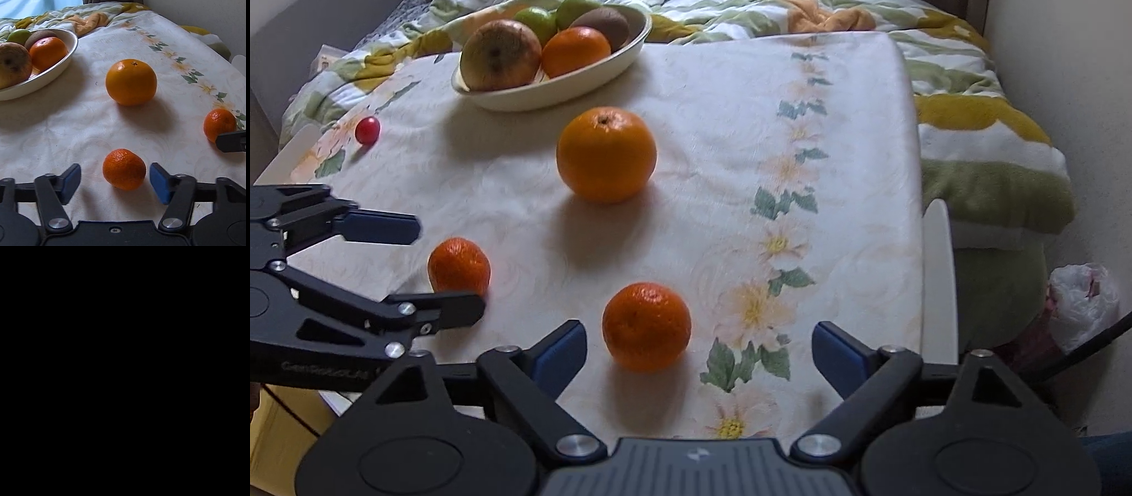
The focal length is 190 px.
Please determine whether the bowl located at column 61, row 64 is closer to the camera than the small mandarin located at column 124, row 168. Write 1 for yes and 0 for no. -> 0
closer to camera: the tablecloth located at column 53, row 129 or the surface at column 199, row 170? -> The surface at column 199, row 170
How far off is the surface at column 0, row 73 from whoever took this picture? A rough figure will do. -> Approximately 19 cm
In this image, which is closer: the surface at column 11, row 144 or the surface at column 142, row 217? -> The surface at column 142, row 217
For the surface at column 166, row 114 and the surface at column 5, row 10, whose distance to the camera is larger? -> The surface at column 5, row 10
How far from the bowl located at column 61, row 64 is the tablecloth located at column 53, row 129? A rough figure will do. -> Approximately 9 cm
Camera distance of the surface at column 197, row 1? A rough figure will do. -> Approximately 77 cm
